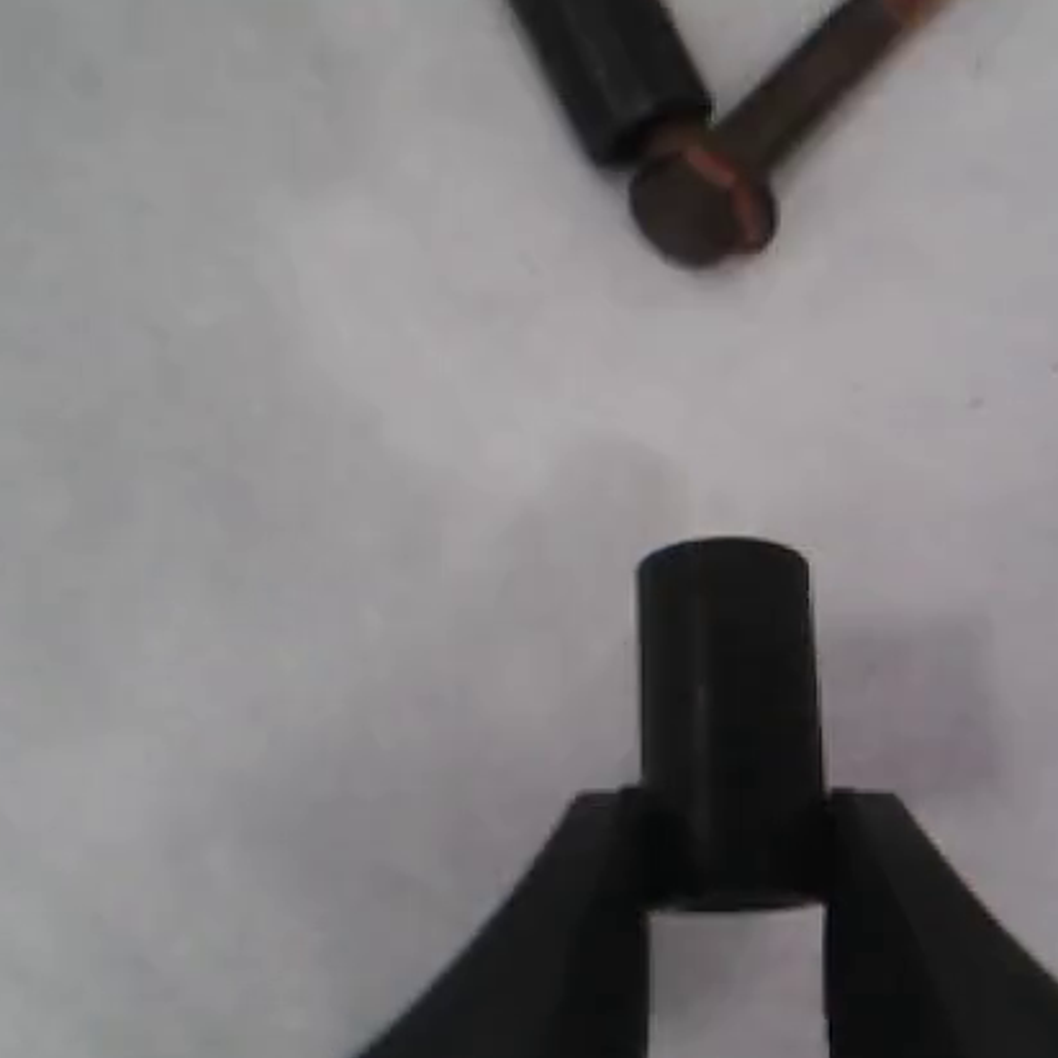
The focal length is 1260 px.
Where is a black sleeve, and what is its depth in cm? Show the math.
Location: (730, 704)
Edge pixels: (639, 725), (819, 722)
Size in the image = sqrt((819 - 639)**2 + (725 - 722)**2) = 180 px
Real size ~ 1.8 cm
Distance = focal length * real size / size in the image = 1260 * 1.8 / 180 = 12.6 cm
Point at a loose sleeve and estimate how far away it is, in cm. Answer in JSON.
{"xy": [604, 62], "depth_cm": 16.0}
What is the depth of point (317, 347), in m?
0.158
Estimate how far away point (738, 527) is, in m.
0.168
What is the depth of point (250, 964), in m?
0.144
